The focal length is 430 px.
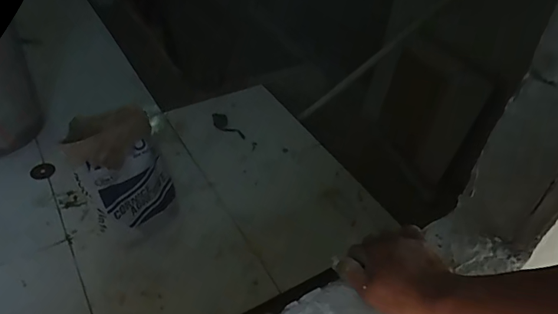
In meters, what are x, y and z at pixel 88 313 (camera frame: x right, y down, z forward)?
(-0.563, 0.461, 1.279)

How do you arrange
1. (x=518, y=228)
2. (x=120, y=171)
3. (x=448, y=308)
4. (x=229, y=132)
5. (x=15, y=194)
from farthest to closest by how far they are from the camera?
(x=229, y=132) > (x=15, y=194) > (x=120, y=171) > (x=518, y=228) > (x=448, y=308)

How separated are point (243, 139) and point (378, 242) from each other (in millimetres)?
1497

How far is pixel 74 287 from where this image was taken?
133.7 cm

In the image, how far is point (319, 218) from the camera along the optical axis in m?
1.760

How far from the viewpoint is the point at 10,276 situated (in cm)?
136.1

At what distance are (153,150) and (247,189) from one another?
2.005ft

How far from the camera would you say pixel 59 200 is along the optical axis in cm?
161.9

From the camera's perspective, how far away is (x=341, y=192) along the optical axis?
176.5cm

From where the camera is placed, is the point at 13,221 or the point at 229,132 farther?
the point at 229,132

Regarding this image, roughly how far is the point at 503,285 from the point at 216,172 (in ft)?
5.270

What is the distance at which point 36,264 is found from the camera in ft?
4.588

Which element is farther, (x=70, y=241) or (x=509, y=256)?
(x=70, y=241)

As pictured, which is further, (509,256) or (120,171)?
(120,171)

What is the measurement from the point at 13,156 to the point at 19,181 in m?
0.117

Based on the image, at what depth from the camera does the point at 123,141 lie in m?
1.321

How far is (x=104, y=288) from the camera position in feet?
4.344

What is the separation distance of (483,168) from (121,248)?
120.1 cm

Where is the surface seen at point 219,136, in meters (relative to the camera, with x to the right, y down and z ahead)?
(-0.270, -0.093, 1.973)

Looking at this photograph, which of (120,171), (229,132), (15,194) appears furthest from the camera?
(229,132)

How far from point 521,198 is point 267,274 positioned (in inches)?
39.91

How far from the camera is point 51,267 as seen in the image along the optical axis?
4.560 ft

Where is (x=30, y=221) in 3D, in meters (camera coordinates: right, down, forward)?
(-0.890, 0.231, 1.551)
